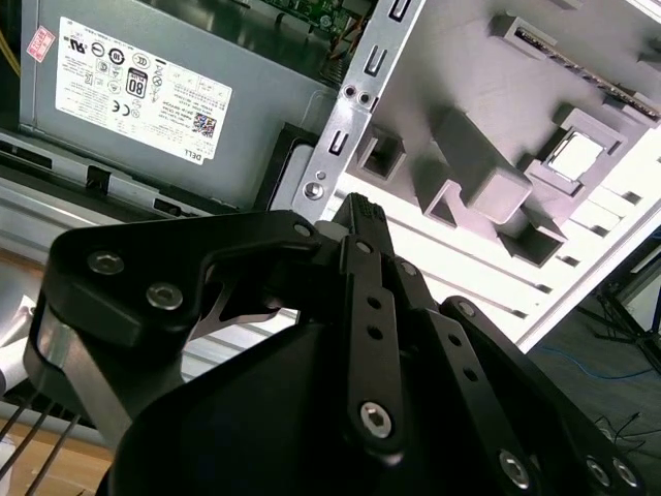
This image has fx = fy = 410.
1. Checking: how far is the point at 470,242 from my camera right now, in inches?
The camera sees the point at 470,242 at a depth of 16.1 in.
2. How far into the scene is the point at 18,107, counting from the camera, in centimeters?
The depth of the point at 18,107 is 21.9 cm.
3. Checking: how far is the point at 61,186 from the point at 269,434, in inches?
Measured point to point, the point at 61,186 and the point at 269,434 are 7.9 in apart.
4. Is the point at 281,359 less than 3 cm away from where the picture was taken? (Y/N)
N
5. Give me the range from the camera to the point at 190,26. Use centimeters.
The point at 190,26 sits 17.5 cm from the camera.
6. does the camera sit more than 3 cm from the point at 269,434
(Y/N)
Y
